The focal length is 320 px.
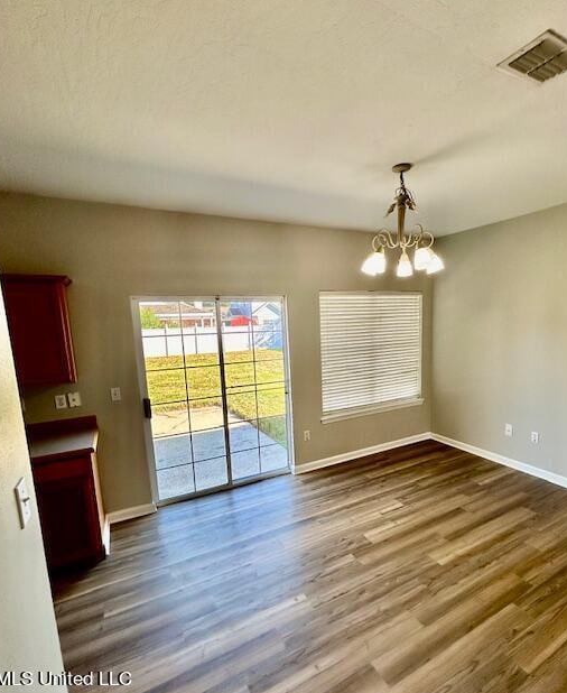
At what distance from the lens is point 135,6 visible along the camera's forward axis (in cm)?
104

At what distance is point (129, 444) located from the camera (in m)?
2.89

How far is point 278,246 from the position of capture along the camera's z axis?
3.39m

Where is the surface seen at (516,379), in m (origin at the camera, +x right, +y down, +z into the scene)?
(2.51, 0.36, 3.51)

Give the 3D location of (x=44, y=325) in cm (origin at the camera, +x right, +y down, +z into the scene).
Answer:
(-173, -15, 235)

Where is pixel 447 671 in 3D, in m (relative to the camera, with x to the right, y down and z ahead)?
(0.79, 1.56, 1.54)

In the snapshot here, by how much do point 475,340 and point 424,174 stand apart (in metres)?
2.30

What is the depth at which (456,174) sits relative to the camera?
2.37 metres

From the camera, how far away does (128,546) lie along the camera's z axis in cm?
253

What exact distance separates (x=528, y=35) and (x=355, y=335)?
9.49 feet

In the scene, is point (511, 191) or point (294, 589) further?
point (511, 191)

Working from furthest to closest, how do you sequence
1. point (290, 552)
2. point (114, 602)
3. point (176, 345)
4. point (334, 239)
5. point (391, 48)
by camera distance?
point (334, 239) → point (176, 345) → point (290, 552) → point (114, 602) → point (391, 48)

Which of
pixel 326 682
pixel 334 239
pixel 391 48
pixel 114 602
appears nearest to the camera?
pixel 391 48

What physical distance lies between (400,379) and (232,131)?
3.48 metres

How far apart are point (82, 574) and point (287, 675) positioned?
1.61 meters

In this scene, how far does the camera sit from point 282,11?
108 cm

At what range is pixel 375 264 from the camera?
2.18 m

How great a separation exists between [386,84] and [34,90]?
4.89 ft

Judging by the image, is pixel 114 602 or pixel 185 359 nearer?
pixel 114 602

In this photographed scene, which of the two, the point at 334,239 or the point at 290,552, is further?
the point at 334,239

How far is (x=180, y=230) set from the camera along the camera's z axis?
297 centimetres

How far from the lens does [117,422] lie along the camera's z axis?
9.28 ft

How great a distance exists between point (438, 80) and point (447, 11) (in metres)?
0.34
